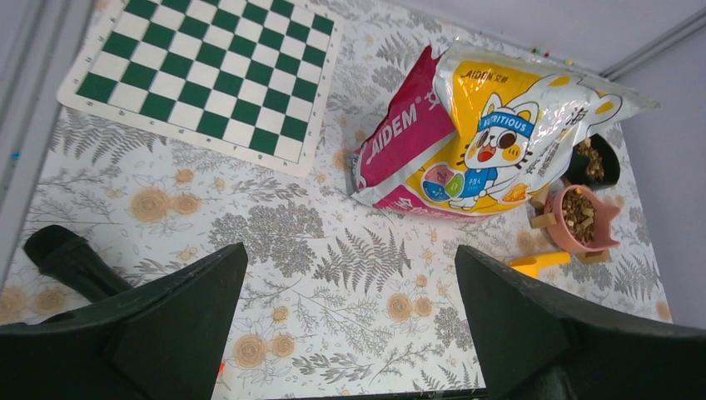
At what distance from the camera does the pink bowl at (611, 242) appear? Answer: 645 mm
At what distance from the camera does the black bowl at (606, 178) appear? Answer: 741 mm
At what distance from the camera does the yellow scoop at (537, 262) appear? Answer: 575 mm
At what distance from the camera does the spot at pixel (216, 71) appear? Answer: 533 mm
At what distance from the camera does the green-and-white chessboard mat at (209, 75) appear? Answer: 527 mm
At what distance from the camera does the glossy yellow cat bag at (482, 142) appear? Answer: 413 mm
